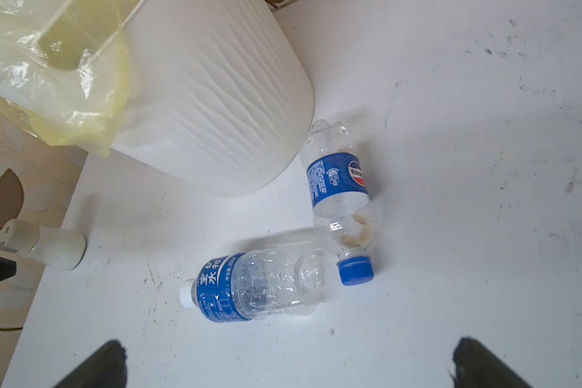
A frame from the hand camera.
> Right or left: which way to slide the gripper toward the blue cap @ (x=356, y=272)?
right
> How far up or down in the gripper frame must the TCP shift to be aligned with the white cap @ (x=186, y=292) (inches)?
9 inches down
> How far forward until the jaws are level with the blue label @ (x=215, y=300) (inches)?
approx. 7 inches
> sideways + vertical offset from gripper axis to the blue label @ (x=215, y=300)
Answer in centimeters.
7 centimeters to the left, 16 centimeters down
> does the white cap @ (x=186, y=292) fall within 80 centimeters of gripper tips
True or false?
true
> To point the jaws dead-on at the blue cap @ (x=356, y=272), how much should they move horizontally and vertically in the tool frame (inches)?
2 inches to the right, 5 inches down
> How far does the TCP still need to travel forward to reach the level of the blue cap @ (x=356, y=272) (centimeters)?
approx. 16 centimeters
